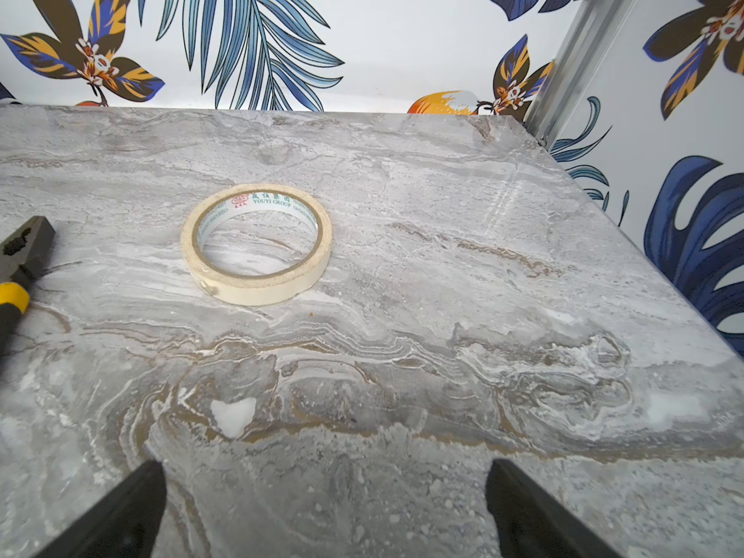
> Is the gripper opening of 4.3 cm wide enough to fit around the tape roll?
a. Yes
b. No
b.
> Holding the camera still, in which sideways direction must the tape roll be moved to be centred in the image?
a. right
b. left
a.
